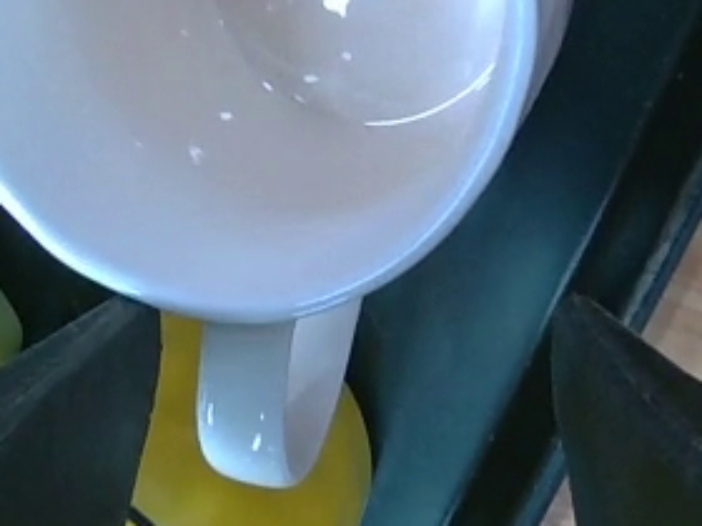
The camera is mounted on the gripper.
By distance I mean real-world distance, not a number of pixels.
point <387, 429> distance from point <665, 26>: 11.4 cm
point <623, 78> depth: 19.6 cm
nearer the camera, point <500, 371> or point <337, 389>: point <337, 389>
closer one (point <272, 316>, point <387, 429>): point <272, 316>
